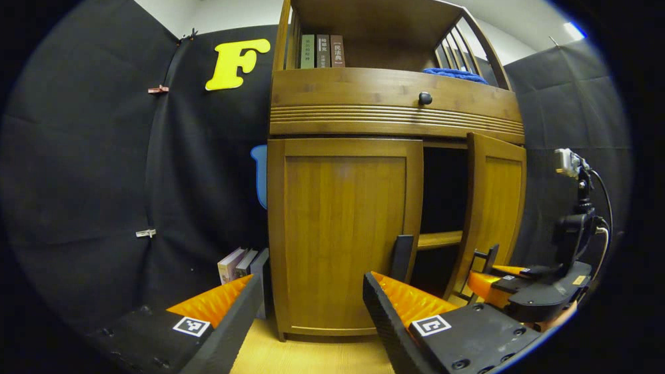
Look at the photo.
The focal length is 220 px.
Operator: What's the depth to pixel (470,243)? (in cm) Just the number.
Robot: 31.7
Operator: With the drawer knob located at (424,98) as zero, what's the depth of the blue cloth located at (453,73)? (in cm) Just the number.
Robot: 8.4
Operator: Give me the direct distance from the shelf located at (440,240) to the wooden shoe cabinet located at (393,109). (in cm) Just the number.
Robot: 31.9
